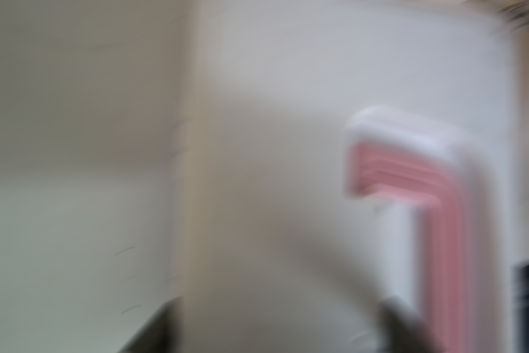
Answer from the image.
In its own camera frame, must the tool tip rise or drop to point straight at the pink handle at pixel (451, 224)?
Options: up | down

up

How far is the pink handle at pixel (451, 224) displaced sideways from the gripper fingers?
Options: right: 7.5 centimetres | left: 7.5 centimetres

right: 7.5 centimetres

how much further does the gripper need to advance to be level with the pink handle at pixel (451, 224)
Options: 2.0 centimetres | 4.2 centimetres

2.0 centimetres

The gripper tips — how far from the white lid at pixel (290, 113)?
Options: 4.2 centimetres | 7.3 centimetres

7.3 centimetres

